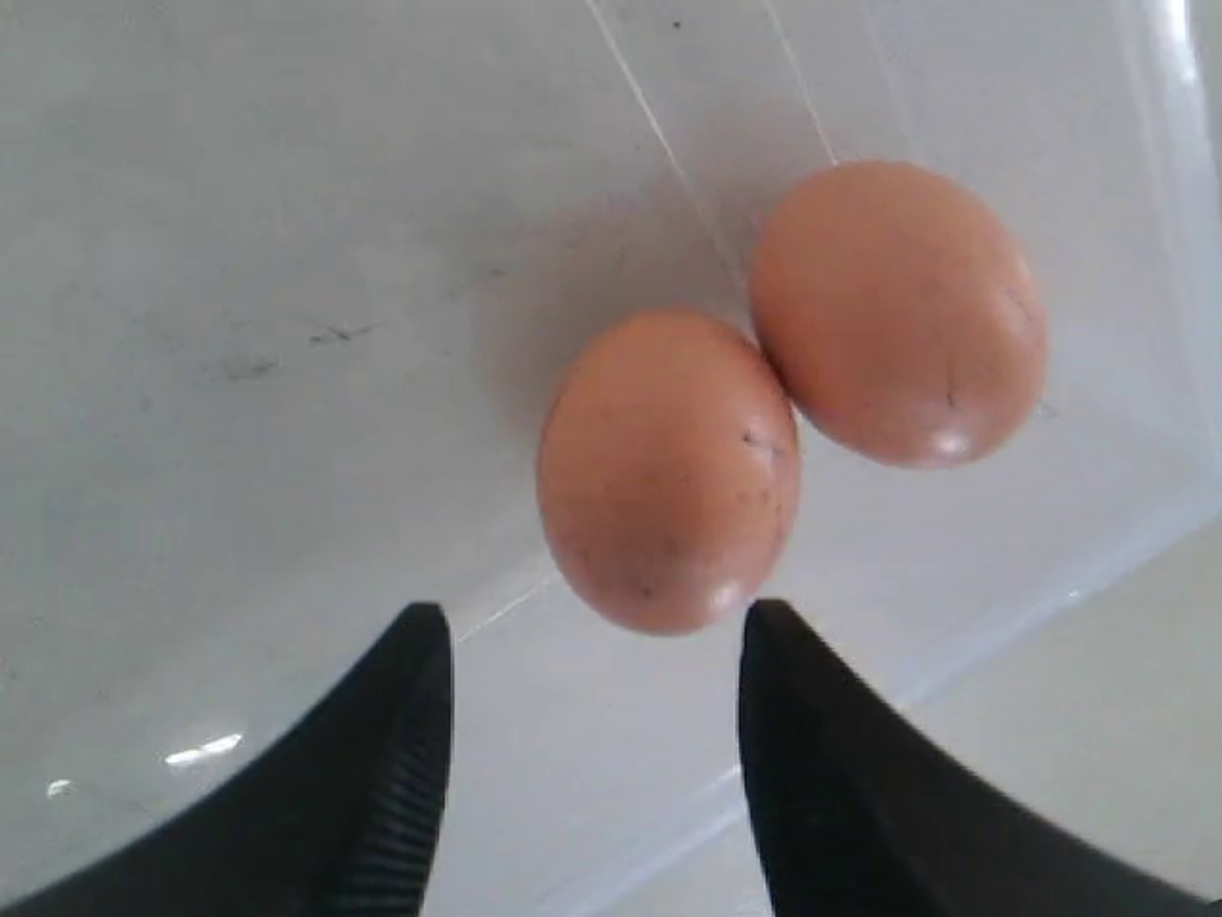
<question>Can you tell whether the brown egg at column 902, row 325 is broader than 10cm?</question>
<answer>no</answer>
